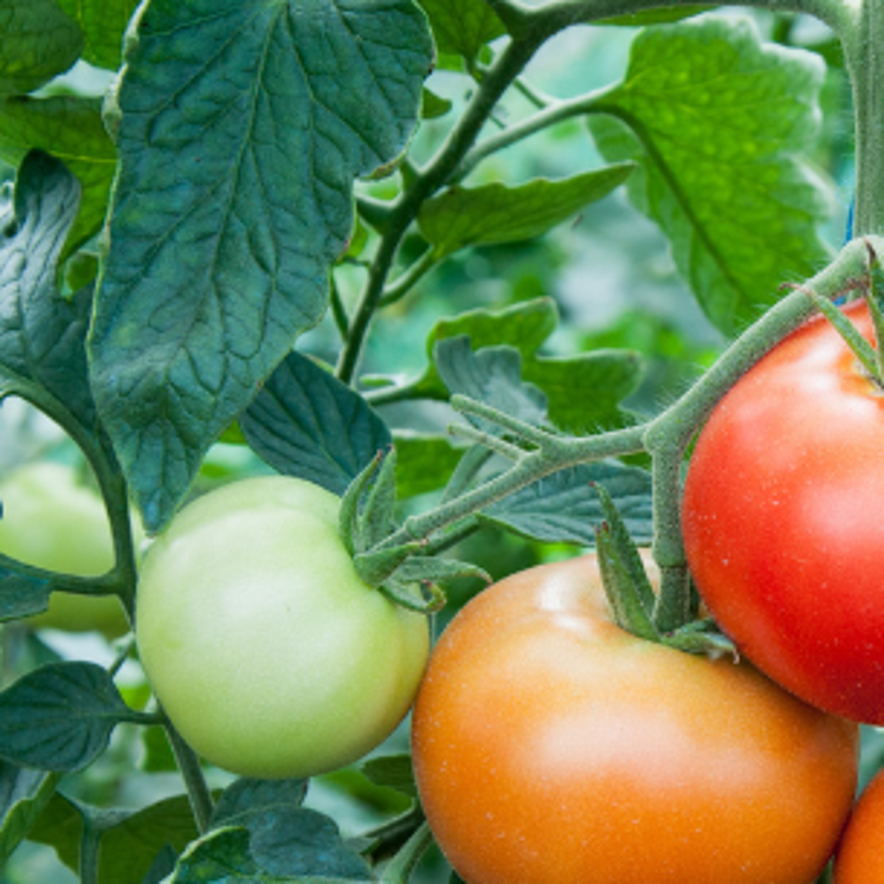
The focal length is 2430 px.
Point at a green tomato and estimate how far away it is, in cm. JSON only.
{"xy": [273, 633], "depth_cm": 40.8}
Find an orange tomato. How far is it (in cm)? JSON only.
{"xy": [621, 772], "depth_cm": 40.7}
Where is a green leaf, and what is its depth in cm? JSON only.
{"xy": [242, 181], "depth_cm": 40.0}
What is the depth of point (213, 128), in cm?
39.9
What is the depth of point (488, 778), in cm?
41.3
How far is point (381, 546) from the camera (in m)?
0.418
